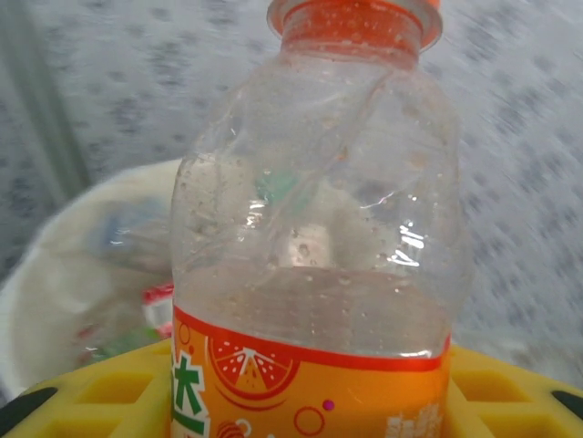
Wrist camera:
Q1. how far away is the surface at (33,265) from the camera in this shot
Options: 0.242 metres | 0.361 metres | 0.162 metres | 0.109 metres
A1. 0.242 metres

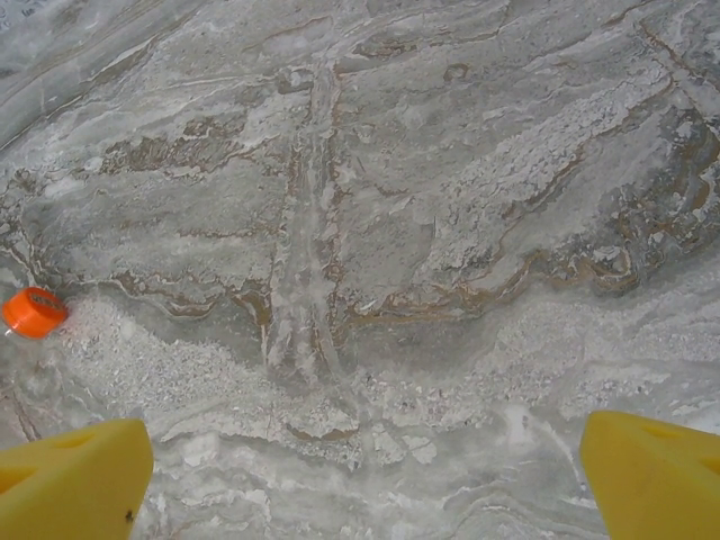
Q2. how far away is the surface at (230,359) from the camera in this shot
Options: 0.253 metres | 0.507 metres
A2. 0.253 metres

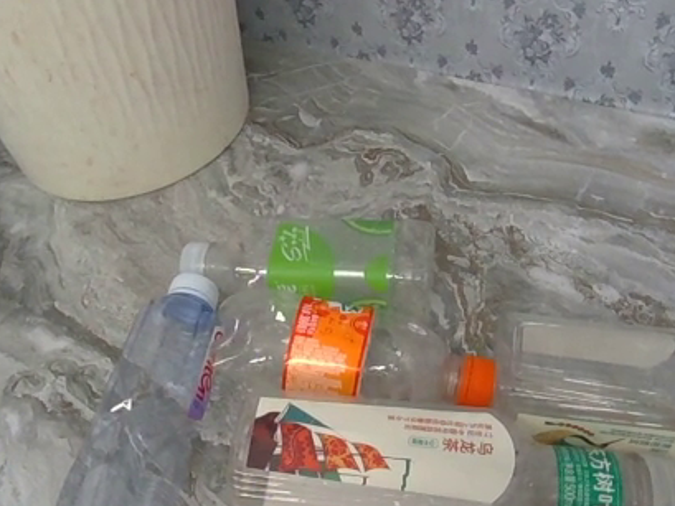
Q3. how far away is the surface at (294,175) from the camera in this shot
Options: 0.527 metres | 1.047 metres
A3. 0.527 metres

